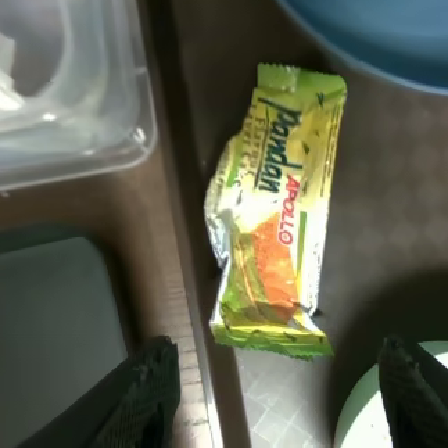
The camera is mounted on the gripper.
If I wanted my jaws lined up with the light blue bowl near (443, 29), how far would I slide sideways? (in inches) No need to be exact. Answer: right by 3
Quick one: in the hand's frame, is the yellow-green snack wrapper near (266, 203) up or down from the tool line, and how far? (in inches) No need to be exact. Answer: down by 1
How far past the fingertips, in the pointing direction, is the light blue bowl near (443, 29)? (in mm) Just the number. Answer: 164
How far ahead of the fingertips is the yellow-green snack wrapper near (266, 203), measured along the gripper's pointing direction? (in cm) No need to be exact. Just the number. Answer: 12
